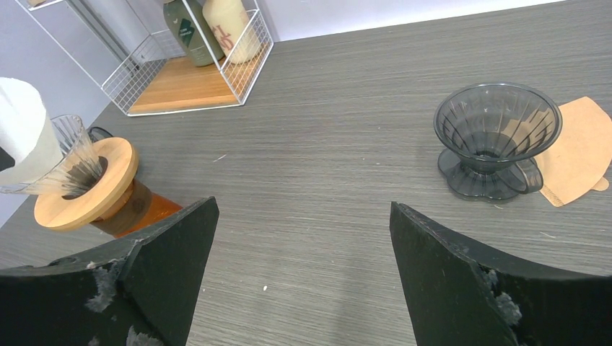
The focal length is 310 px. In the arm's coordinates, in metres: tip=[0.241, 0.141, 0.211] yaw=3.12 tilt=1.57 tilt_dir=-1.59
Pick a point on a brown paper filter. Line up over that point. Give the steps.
Brown paper filter: at (574, 161)
Going straight down, the gripper lands at: (374, 319)
Gap right in the image ≈ 0.232 m
Gap up in the image ≈ 0.137 m
Image right, in the arm's axes = (cos(yaw), sin(yaw)) = (cos(3.12), sin(3.12)) = (-1.000, 0.022)
Image up, in the arm's axes = (-sin(yaw), cos(yaw)) = (-0.022, -1.000)
Move = gap right × image right + gap up × image up = 0.232 × (-1.000, 0.022) + 0.137 × (-0.022, -1.000) = (-0.235, -0.132) m
New position = tip + move = (0.241, 0.141) + (-0.235, -0.132) = (0.006, 0.009) m
Distance to move = √((-0.235)² + (-0.132)²) = 0.270 m
Already lined up (within 0.02 m)? 0.270 ≥ 0.02, so no
